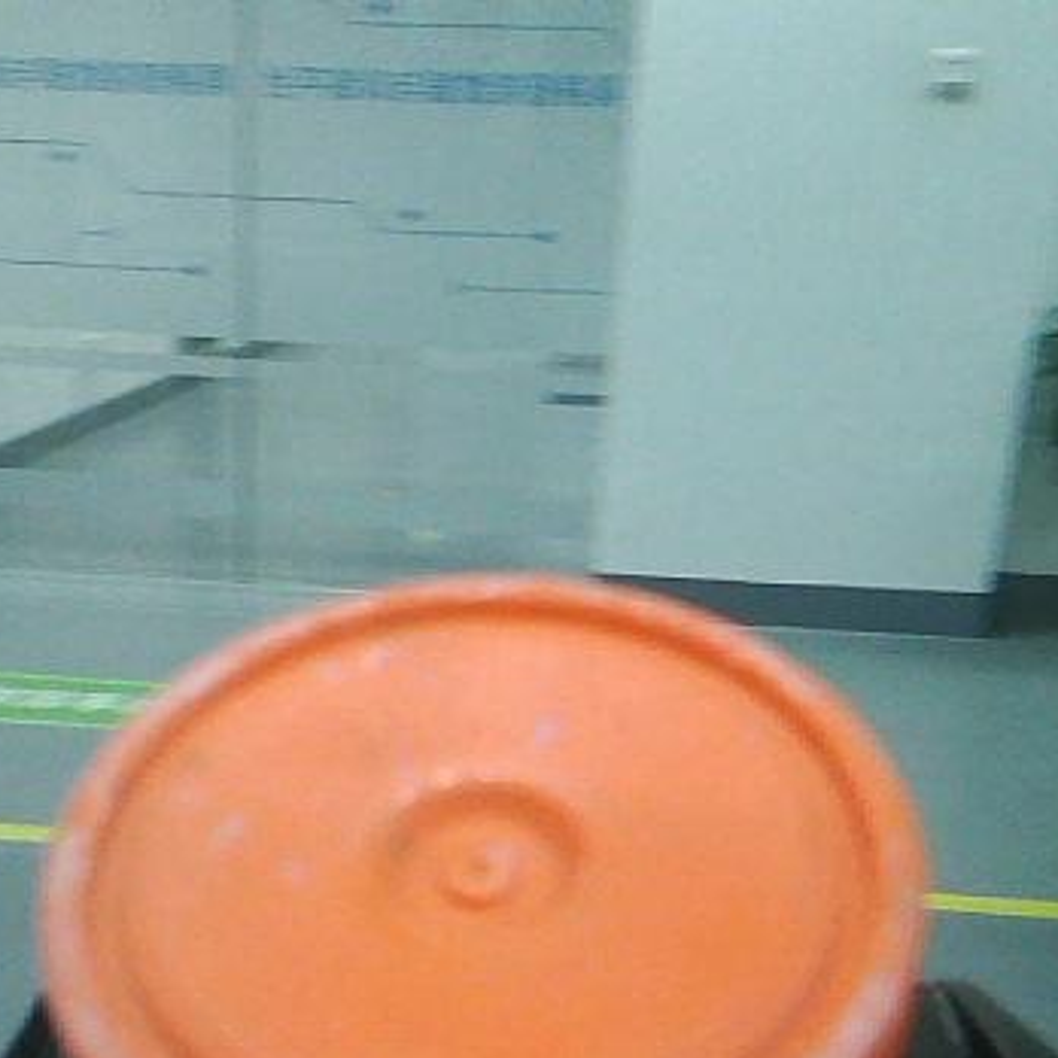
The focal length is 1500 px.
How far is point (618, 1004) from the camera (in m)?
0.074
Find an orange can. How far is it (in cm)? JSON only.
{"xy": [481, 919], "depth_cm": 7.8}
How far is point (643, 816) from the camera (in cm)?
8.2
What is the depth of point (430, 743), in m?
0.086
